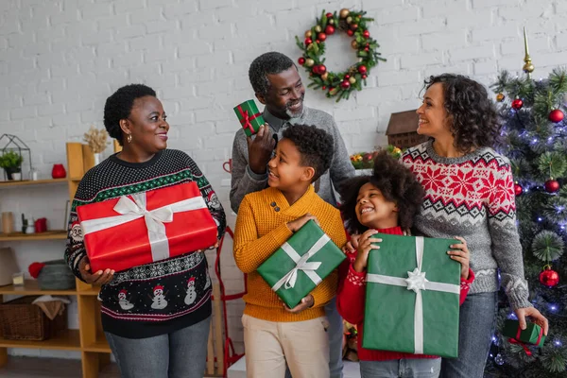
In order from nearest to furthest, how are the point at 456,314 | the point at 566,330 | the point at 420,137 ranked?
1. the point at 456,314
2. the point at 566,330
3. the point at 420,137

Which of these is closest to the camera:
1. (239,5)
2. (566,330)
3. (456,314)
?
(456,314)

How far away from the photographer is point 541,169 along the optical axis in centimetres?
196

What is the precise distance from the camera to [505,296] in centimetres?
206

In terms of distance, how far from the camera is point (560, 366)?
6.36ft

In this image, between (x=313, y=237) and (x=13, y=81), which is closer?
(x=313, y=237)

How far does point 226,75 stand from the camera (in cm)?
321

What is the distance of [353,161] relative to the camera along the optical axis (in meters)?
2.58

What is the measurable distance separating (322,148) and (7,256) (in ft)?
9.86

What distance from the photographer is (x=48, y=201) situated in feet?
12.0

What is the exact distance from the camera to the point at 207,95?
3.26 meters

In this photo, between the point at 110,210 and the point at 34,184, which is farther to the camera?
the point at 34,184

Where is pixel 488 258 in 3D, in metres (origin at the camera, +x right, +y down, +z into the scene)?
(0.61, 0.21, 1.47)

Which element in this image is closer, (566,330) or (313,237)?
(313,237)

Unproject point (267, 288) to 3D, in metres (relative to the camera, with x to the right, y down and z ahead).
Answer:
(-0.05, 0.31, 1.53)

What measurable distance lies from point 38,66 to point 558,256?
3553 millimetres

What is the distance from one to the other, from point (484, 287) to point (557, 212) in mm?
753

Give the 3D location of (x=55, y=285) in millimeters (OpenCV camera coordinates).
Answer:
(-1523, 647, 3262)

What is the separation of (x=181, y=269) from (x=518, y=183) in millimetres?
1423

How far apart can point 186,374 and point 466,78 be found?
4.24 feet

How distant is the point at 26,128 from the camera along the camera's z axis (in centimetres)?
367

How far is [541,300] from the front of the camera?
6.70 ft

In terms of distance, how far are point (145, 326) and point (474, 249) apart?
1.03m
